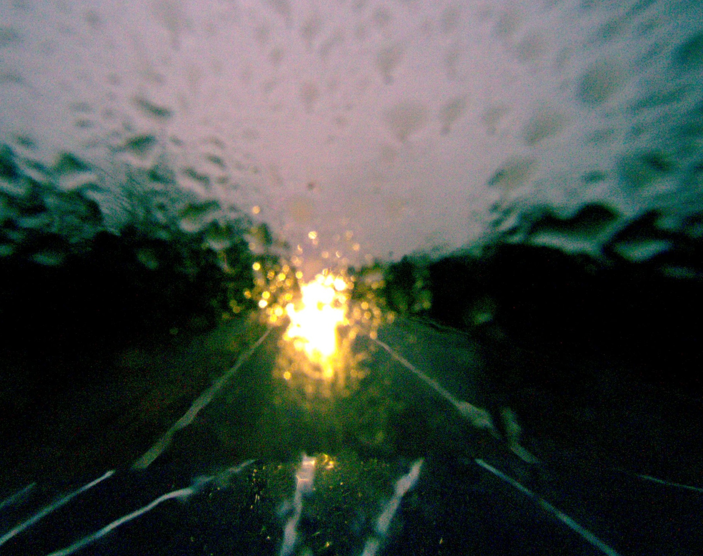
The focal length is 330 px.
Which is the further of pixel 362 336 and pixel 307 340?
pixel 362 336

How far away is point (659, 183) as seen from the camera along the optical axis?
9517 mm

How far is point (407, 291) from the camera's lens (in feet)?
110

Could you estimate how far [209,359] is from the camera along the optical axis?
8414mm

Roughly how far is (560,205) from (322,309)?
53.6ft

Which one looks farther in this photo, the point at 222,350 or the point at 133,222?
the point at 133,222

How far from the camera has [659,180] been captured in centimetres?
987

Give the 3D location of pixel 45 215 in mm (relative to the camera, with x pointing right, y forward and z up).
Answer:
(-33481, 32508, 6788)

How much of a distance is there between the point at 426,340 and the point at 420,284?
68.2ft

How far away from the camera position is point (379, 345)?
30.8 ft

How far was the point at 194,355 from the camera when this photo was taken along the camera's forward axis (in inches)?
355

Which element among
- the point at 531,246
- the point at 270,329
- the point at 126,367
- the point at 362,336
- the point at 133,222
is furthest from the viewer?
the point at 133,222

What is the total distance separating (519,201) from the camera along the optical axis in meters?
16.1

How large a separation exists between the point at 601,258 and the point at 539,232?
3135 mm

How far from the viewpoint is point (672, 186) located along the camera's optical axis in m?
9.54

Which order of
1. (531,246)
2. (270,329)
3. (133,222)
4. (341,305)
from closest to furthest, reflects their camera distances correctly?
(270,329)
(531,246)
(133,222)
(341,305)

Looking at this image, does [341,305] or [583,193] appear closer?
[583,193]

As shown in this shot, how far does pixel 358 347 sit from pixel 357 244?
6.95 m

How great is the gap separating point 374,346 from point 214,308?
48.0 ft

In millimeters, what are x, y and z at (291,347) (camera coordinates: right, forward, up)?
(-1787, 9309, -2022)

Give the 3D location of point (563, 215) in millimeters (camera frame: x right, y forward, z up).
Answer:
(7988, 14049, 2302)

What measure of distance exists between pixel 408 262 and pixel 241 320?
182ft

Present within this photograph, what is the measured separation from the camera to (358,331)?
12.4m
